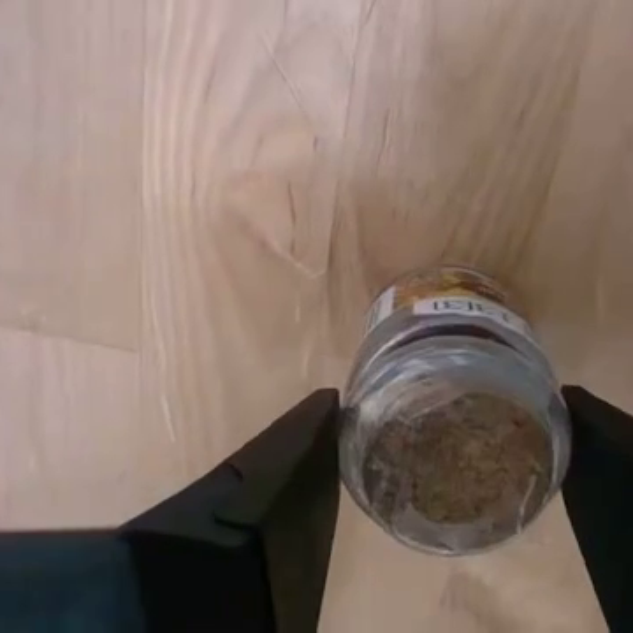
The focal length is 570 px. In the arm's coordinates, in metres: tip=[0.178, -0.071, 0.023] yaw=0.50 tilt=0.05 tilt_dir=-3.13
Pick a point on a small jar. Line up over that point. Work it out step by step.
Small jar: at (456, 424)
Spot straight below the gripper: (440, 421)
Error right in the picture: about 0.001 m
Error up in the picture: about 0.010 m
Picture right, in the arm's axes = (cos(yaw), sin(yaw)) = (cos(0.50), sin(0.50)) = (0.878, 0.479)
Picture up, in the arm's axes = (-sin(yaw), cos(yaw)) = (-0.479, 0.878)
Move = error right * picture right + error up * picture up = 0.001 * (0.878, 0.479) + 0.010 * (-0.479, 0.878) = (-0.004, 0.009) m
Goal = tip + move = (0.178, -0.071) + (-0.004, 0.009) = (0.174, -0.062) m
Distance to move = sqrt((-0.004)^2 + 0.009^2) = 0.010 m
Lined up to begin with (within 0.02 m)? 0.010 < 0.02, so yes
